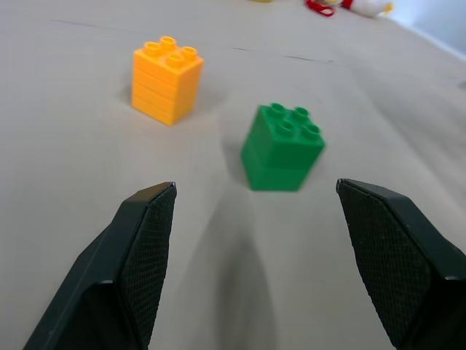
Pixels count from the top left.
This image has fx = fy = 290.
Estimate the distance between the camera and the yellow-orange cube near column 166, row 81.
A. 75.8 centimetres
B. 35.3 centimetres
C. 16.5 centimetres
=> C.
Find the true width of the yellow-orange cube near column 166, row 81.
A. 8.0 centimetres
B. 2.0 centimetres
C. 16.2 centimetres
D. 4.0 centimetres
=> D.
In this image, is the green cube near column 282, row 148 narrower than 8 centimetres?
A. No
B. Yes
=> B.
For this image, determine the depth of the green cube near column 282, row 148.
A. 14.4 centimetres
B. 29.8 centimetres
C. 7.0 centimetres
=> A.
